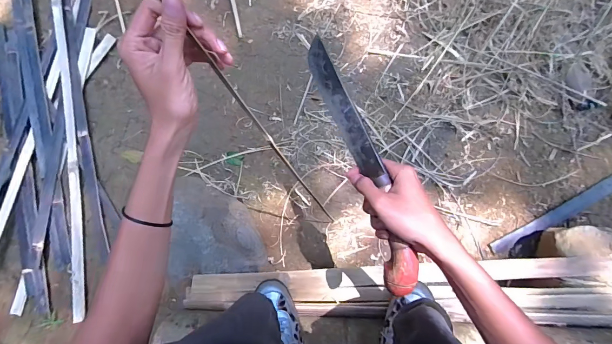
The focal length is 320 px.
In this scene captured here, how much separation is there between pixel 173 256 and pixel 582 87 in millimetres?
1120

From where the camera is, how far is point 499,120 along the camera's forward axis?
89.6cm

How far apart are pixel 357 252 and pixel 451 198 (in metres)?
0.295

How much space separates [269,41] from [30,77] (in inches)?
30.32

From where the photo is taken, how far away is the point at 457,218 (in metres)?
0.877

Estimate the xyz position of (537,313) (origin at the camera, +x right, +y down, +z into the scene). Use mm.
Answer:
(492, 301, 689)

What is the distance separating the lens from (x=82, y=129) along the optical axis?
0.989 m

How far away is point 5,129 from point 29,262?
436 millimetres

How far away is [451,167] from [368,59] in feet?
1.292

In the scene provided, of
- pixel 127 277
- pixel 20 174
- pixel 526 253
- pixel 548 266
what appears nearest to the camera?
pixel 127 277

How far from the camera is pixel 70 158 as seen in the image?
0.981 metres

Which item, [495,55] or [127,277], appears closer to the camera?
[127,277]

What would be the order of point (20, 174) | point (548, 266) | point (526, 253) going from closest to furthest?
point (548, 266) → point (526, 253) → point (20, 174)

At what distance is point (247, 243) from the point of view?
0.762 meters

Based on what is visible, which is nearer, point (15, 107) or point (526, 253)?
point (526, 253)

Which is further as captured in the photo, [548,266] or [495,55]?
[495,55]

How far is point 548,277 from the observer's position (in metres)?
0.685

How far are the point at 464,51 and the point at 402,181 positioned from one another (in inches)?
28.70

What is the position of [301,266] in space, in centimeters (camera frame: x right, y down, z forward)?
(-1.1, 26.1, 89.2)

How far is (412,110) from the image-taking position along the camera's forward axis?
924 mm

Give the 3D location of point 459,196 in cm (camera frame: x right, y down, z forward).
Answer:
(41.9, 6.5, 88.3)

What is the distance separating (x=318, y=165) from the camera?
923 mm

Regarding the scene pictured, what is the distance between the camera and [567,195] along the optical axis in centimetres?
84.9
